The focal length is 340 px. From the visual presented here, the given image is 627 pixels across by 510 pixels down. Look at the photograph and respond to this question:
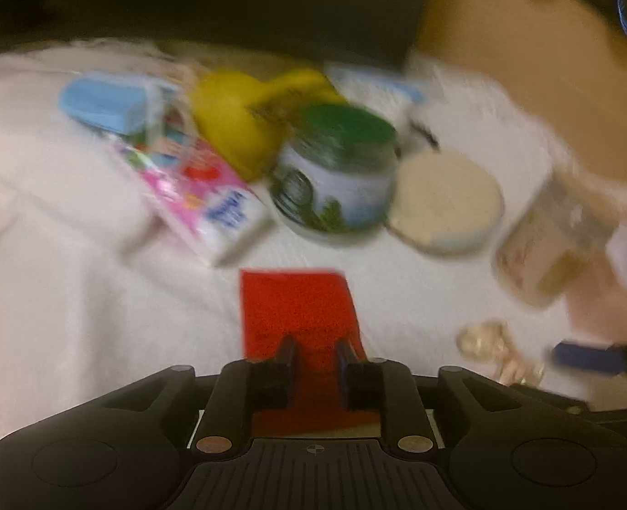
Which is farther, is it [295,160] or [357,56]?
[357,56]

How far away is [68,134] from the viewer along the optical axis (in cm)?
20.9

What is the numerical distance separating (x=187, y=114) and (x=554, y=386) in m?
0.319

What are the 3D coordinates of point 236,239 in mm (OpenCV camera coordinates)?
(-45, -9, 196)

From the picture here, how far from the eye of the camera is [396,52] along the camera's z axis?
0.868 feet

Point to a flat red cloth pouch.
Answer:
(300, 313)

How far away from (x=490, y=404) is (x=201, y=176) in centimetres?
18.6

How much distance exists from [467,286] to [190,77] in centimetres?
26.7

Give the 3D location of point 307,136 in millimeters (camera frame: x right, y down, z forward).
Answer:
(-4, -71, 198)

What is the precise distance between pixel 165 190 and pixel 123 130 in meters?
0.045

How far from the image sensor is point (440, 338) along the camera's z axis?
0.204 meters

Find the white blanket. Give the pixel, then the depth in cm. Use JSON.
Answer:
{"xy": [62, 259], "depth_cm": 16.9}

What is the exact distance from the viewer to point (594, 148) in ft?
1.146

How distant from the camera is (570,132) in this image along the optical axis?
0.356m

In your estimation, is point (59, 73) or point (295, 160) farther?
point (59, 73)

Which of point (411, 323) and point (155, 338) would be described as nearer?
point (155, 338)

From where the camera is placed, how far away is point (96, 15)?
0.911 ft

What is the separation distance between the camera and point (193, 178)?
19.1 centimetres

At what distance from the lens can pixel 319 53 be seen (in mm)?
282
